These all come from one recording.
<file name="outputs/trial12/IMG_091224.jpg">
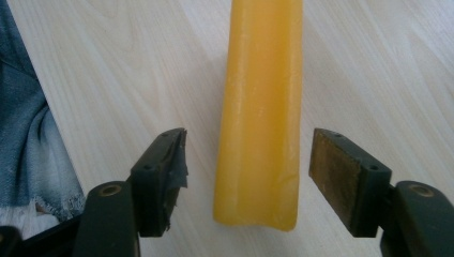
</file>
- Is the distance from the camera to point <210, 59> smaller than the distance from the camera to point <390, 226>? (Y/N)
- N
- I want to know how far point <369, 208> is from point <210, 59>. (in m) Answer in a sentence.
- Taking depth into account, point <369, 208> and point <210, 59> are 0.131 m apart.
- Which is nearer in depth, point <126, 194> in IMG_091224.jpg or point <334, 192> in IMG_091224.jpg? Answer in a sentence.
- In the depth comparison of point <126, 194> in IMG_091224.jpg and point <334, 192> in IMG_091224.jpg, the closer one is point <126, 194> in IMG_091224.jpg.
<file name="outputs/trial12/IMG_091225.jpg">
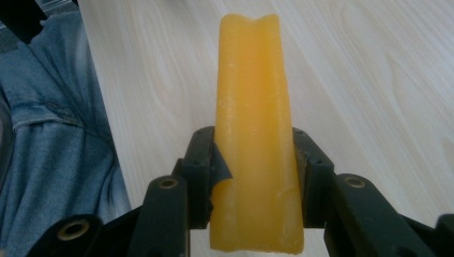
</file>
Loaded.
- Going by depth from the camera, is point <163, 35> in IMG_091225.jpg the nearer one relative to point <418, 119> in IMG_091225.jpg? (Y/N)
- N
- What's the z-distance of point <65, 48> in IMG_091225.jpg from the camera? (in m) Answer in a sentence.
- The camera is separated from point <65, 48> in IMG_091225.jpg by 0.292 m.
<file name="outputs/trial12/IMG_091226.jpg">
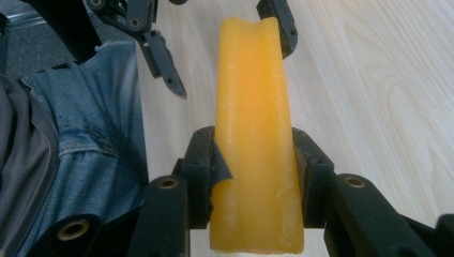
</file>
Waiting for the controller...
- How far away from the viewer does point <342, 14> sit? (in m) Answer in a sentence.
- Looking through the camera, point <342, 14> is about 0.270 m away.
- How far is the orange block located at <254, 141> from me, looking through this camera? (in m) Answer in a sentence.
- The picture puts the orange block located at <254, 141> at a depth of 0.080 m.
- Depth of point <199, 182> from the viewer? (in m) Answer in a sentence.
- The depth of point <199, 182> is 0.069 m.
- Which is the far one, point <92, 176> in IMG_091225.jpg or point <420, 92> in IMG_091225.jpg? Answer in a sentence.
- In terms of distance to the camera, between point <92, 176> in IMG_091225.jpg and point <420, 92> in IMG_091225.jpg the larger belongs to point <92, 176> in IMG_091225.jpg.
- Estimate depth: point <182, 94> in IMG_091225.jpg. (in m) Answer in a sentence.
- The distance from the camera to point <182, 94> in IMG_091225.jpg comes out to 0.214 m.
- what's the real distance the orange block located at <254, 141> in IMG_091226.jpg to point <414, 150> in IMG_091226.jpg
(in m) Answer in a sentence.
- As the crow flies, the orange block located at <254, 141> in IMG_091226.jpg to point <414, 150> in IMG_091226.jpg is 0.212 m.
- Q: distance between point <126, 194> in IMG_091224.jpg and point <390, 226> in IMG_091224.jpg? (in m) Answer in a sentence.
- The segment joining point <126, 194> in IMG_091224.jpg and point <390, 226> in IMG_091224.jpg has a length of 0.076 m.
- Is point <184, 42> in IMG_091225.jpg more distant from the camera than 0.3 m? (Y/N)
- N
